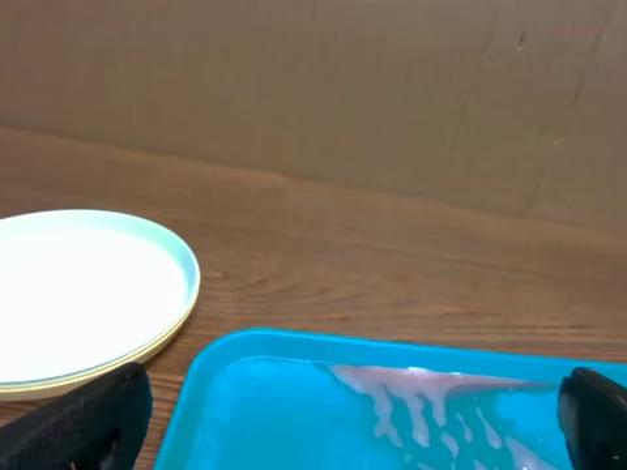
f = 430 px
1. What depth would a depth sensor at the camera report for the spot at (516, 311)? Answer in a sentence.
From the viewpoint of this photo, the spot at (516, 311) is 40.9cm away.
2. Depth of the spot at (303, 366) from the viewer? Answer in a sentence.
Measured from the camera, the spot at (303, 366) is 31.3cm away.
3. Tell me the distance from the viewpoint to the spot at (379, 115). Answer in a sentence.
The scene depth at the spot at (379, 115) is 57.3cm.
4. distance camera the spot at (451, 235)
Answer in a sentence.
From where the picture was taken, the spot at (451, 235) is about 52.9cm away.
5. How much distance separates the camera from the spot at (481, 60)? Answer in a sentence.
Looking through the camera, the spot at (481, 60) is about 52.9cm away.
